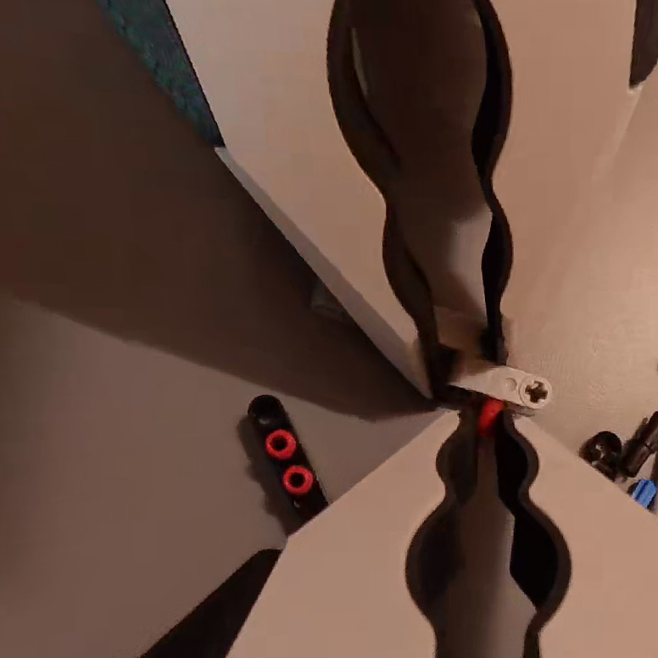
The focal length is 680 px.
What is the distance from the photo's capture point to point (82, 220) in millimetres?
174

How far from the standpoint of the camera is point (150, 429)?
0.158m

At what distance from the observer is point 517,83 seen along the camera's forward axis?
0.108 m

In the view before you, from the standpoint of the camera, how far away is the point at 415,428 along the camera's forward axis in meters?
0.153

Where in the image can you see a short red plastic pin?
(488,411)

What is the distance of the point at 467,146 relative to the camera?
0.564 ft

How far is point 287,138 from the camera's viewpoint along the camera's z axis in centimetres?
11.8
